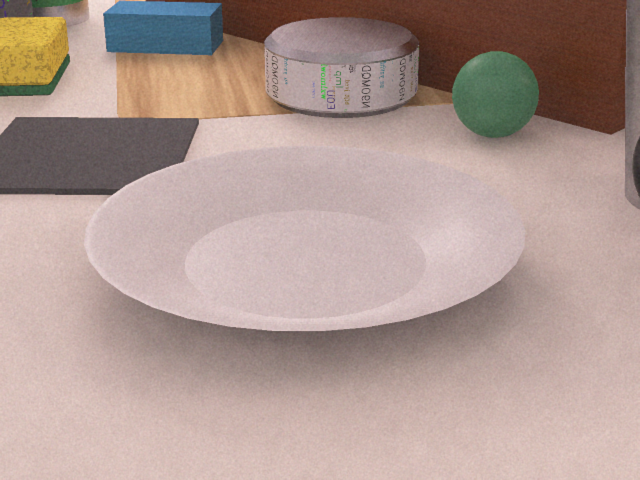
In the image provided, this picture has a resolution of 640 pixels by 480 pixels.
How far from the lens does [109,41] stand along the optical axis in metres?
0.687

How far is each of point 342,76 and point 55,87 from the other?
0.176 metres

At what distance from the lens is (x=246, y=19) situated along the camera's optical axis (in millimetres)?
711

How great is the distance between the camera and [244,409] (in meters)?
0.329

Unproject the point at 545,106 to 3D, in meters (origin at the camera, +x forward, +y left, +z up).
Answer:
(0.569, -0.119, 0.070)

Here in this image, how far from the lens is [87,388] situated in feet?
1.114

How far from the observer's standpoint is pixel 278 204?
1.494 feet

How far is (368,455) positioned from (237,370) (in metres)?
0.061

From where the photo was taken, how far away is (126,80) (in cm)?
63.4

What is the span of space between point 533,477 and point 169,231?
0.186 m

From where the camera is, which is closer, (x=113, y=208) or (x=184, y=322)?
(x=184, y=322)

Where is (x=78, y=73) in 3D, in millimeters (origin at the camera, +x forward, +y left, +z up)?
(650, 146, 100)

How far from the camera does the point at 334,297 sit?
38.5 cm

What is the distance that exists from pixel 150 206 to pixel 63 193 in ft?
0.221

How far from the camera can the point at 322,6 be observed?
659 mm

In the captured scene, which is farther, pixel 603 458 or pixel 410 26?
pixel 410 26
